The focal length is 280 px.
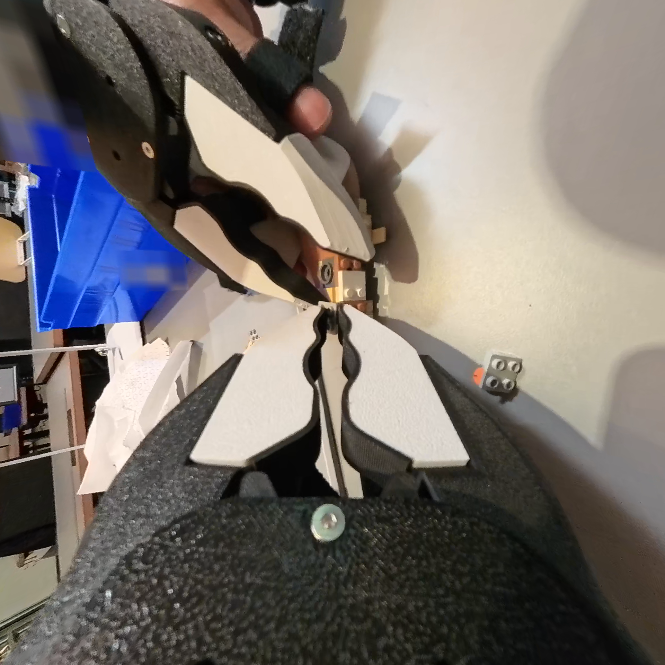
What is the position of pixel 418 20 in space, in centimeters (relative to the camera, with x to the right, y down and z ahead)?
(4.5, -16.4, 14.7)

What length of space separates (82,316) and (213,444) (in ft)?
1.226

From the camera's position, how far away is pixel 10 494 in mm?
1755

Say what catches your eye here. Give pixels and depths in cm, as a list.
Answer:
- blue bin (100, 245): 23.7 cm
- model (352, 284): 15.0 cm

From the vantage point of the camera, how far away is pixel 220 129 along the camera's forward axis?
10.6 cm

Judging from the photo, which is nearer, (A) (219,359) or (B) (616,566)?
(B) (616,566)

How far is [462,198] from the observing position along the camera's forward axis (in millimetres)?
134

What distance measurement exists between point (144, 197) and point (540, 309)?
193 millimetres

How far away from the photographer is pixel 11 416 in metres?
2.730

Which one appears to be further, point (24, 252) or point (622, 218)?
point (24, 252)

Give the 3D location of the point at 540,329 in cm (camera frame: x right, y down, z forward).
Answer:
(8.7, -0.1, 11.6)

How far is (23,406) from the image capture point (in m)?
2.769

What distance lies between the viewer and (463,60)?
13.3cm

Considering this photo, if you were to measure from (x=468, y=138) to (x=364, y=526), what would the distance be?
163 millimetres

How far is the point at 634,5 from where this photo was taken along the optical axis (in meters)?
0.099

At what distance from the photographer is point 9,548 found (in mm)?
1910

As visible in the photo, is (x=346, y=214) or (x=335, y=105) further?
(x=335, y=105)

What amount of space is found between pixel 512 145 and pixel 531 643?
0.158 meters
